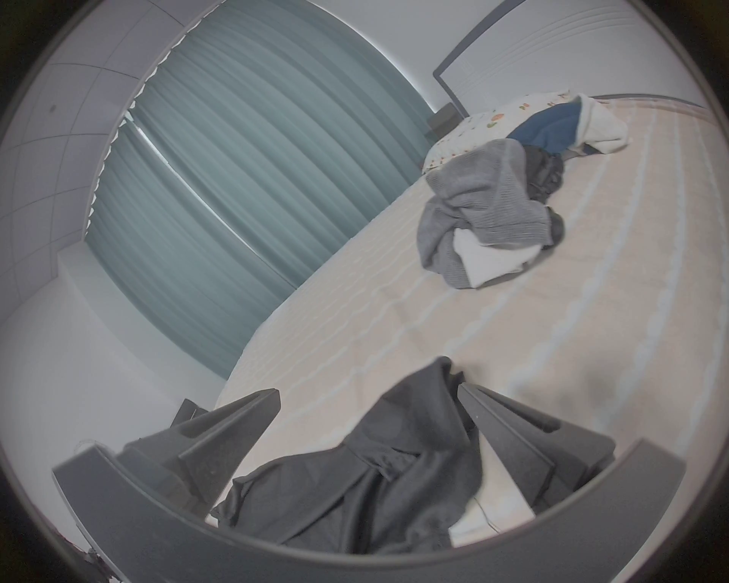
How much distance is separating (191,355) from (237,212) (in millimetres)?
1784

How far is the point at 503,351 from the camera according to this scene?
0.15 metres

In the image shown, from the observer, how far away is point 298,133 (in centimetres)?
105.4

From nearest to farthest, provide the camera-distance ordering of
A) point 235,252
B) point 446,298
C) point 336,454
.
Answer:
point 336,454, point 446,298, point 235,252

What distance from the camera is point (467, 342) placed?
0.19 meters

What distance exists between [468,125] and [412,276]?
34.37 inches

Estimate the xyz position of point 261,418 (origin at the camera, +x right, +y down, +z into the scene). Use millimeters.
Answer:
(-45, 56, 71)

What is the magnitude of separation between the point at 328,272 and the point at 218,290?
4.154 ft

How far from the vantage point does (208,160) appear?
102.4 cm

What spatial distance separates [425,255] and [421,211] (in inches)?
13.11

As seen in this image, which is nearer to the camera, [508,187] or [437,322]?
[508,187]

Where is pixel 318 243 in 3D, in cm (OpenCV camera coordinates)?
(-33.3, -35.9, 141.4)

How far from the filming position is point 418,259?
391mm

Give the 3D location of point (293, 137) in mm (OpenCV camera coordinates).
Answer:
(-469, -1032, 1065)

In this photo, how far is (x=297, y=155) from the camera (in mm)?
1125

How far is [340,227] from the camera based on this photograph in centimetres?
137.5

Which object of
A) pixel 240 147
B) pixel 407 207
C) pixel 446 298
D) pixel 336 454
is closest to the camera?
pixel 336 454

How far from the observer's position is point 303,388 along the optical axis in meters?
0.35

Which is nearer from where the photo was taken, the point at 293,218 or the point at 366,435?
the point at 366,435

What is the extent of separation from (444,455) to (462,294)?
0.612ft

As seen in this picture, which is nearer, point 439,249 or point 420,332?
point 420,332

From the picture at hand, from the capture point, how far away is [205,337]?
1696mm

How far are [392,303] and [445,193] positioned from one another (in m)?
0.20
